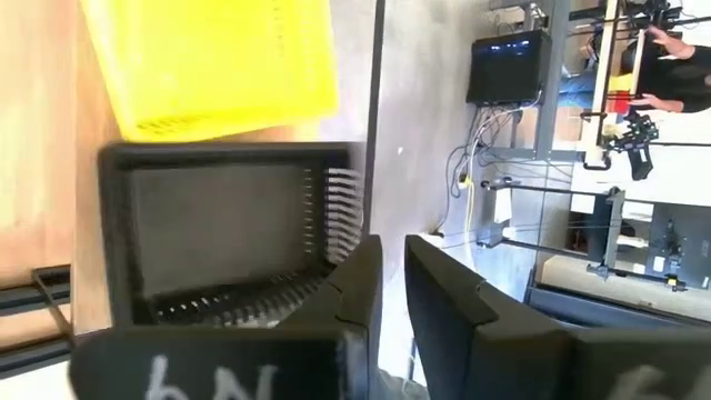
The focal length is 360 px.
How far is the spot at pixel (527, 102) from me, looking through this camera (m)? 2.08 m.
Can you measure the spot at pixel (20, 382) to the spot at pixel (527, 102) (m)? 2.31 m.
Determine whether the spot at pixel (549, 182) is positioned at a distance of less than 5 m from the camera. Yep.
Estimate the distance from the camera to the spot at pixel (52, 123). Measure in m. 0.31 m.
Which is nearer to the camera, would you say: the spot at pixel (20, 382) or the spot at pixel (678, 198)? The spot at pixel (20, 382).
How far away does the spot at pixel (609, 311) sit from the point where this was shot (m)? 2.85 m.
